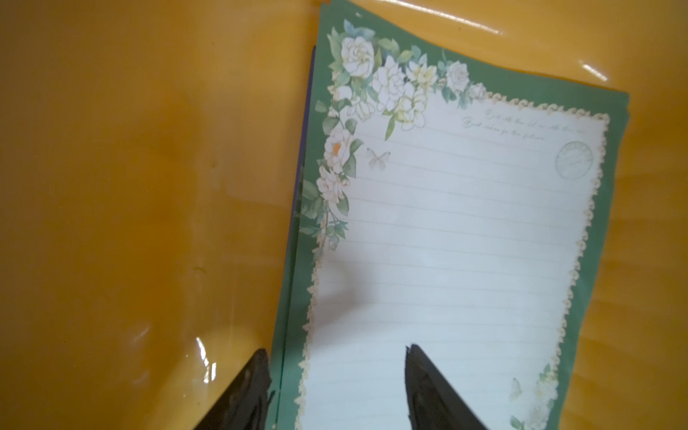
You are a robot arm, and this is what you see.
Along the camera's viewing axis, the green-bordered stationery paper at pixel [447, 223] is 12 cm out.
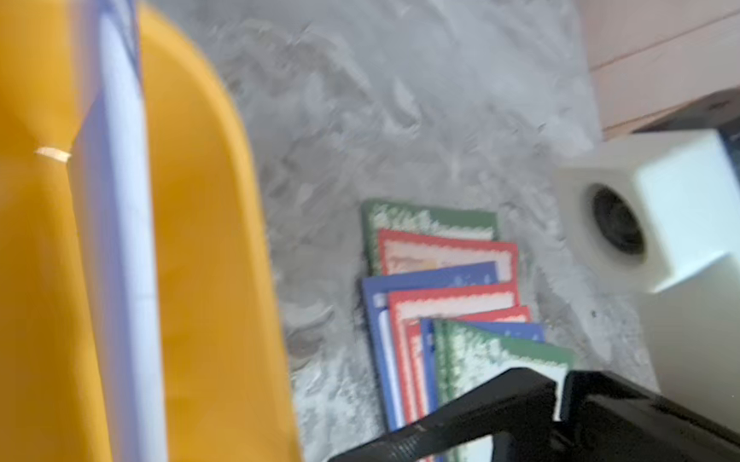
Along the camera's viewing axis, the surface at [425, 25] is 47 cm out.
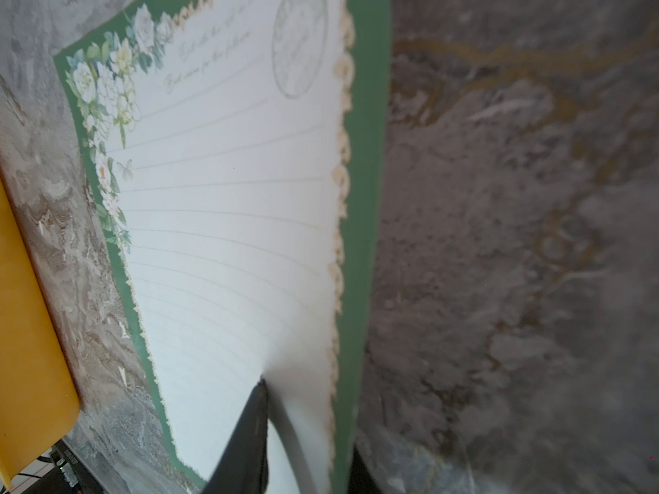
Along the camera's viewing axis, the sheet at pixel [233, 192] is 9 cm out.
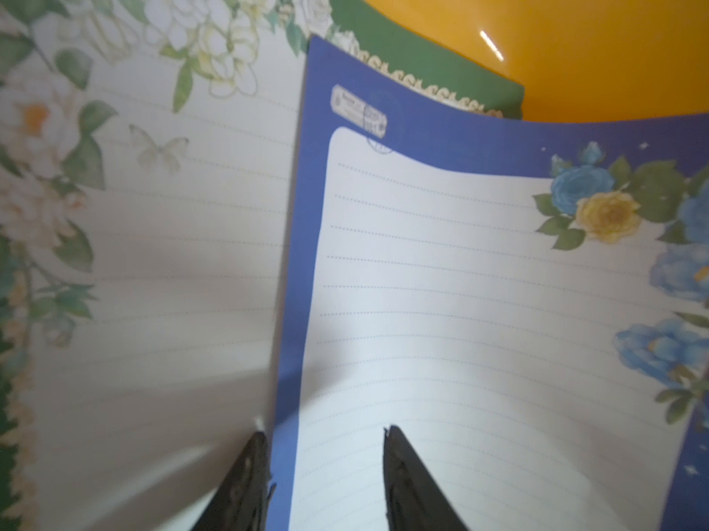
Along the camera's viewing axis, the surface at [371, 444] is 12 cm out.
